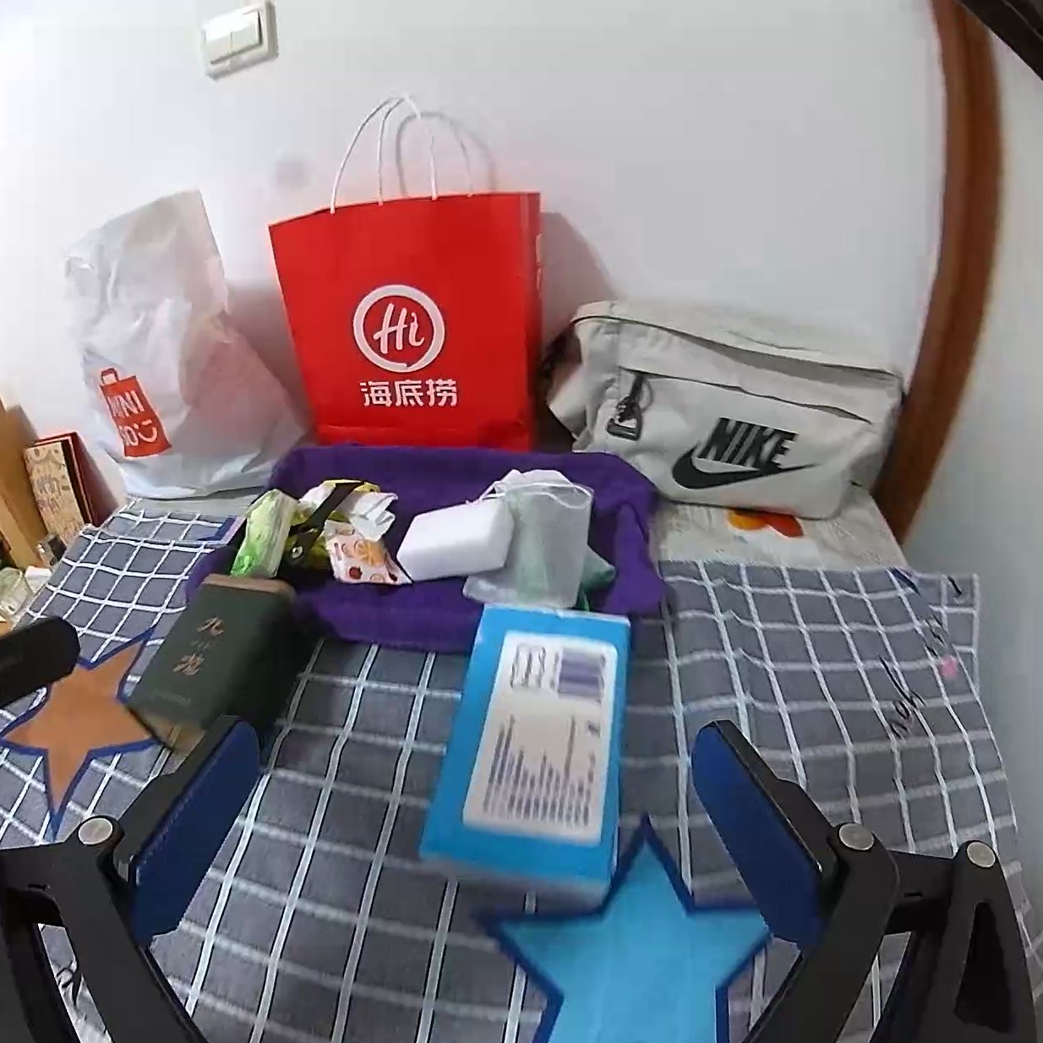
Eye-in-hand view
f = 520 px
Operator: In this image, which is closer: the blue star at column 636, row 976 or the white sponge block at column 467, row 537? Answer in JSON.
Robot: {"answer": "blue star"}
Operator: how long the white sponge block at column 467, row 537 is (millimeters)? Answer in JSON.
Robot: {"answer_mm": 92}
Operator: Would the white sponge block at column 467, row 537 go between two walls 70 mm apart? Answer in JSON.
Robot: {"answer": true}
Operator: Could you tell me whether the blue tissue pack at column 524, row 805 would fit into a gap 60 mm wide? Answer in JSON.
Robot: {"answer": false}
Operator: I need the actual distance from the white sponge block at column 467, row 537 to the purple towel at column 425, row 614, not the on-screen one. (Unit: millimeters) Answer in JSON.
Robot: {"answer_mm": 69}
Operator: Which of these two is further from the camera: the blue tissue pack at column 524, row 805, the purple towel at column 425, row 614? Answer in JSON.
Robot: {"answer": "purple towel"}
